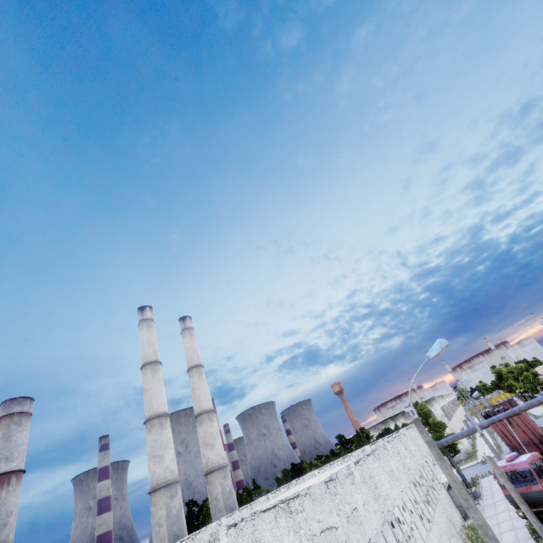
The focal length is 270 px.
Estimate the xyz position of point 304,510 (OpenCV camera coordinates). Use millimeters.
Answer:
(1486, 10866, 12352)

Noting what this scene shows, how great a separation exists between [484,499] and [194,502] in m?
30.7

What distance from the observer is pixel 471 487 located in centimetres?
2938

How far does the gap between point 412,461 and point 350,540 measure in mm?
16000

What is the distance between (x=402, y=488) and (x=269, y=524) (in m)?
10.9

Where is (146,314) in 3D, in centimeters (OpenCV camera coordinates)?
(-1691, 579, 3669)

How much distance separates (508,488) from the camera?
1819 cm

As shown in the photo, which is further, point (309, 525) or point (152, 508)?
point (152, 508)

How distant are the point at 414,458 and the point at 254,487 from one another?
26106mm

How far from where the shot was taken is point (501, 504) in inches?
958

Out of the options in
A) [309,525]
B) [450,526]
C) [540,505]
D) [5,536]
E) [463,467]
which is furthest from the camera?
[5,536]

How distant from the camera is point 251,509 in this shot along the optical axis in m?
29.6

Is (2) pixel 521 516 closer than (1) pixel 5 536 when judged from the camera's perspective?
Yes

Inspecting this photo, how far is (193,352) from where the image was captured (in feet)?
128

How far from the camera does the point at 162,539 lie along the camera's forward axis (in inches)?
903

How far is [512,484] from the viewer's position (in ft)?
65.3

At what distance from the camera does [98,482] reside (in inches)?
3051

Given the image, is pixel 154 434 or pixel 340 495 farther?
pixel 154 434

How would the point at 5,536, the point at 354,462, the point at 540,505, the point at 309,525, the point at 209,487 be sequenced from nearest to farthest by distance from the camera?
the point at 309,525 → the point at 354,462 → the point at 540,505 → the point at 209,487 → the point at 5,536

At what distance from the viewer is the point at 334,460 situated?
3728cm

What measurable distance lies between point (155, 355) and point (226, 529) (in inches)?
906

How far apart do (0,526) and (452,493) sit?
7039 centimetres

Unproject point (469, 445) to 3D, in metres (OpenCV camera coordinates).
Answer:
(36.74, 32.17, 50.34)
